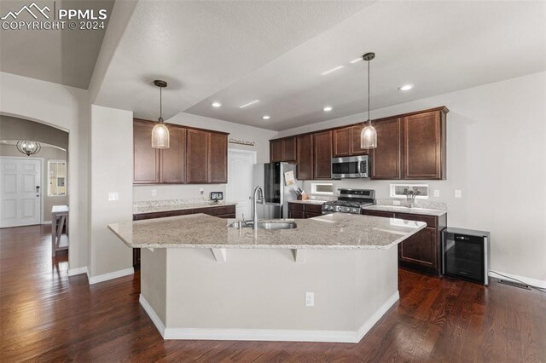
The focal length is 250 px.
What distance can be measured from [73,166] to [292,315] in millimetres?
3519

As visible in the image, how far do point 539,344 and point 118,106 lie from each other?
4970 millimetres

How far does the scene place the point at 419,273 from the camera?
350 centimetres

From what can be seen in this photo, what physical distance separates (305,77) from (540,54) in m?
2.47

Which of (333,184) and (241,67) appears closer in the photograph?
(241,67)

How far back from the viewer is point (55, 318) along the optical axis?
2355 millimetres

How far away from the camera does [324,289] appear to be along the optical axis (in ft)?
6.63

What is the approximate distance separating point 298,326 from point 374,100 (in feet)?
11.7

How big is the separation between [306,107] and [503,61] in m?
2.60

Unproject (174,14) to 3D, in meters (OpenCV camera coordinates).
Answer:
(-0.57, -0.97, 1.42)

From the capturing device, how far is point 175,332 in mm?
2039

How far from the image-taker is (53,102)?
3.30m

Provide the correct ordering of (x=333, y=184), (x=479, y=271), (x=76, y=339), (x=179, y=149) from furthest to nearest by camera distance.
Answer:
(x=333, y=184), (x=179, y=149), (x=479, y=271), (x=76, y=339)

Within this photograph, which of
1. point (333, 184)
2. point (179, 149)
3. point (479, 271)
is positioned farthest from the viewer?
point (333, 184)

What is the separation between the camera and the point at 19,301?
8.80 feet

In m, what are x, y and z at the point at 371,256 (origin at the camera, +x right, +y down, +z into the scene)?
(0.89, 0.68, 2.22)

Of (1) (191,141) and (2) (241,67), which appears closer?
(2) (241,67)

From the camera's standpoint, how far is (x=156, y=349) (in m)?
1.91

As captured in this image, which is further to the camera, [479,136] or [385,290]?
[479,136]

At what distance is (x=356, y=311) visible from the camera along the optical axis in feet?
6.58

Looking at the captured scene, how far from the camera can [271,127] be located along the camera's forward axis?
597 cm

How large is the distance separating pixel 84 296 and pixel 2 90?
105 inches

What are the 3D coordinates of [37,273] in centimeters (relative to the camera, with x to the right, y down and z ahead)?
(-335, 130, 349)
